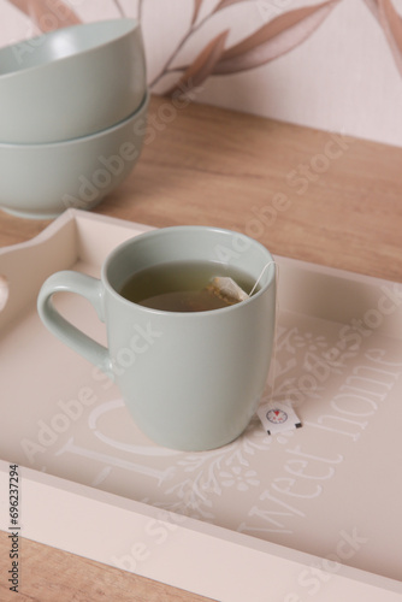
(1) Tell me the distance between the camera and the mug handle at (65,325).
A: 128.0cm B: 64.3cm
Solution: B: 64.3cm
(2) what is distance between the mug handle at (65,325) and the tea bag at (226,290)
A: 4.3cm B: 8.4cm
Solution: B: 8.4cm
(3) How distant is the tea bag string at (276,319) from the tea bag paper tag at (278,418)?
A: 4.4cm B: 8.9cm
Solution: B: 8.9cm
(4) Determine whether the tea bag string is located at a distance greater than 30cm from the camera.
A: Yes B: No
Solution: A: Yes
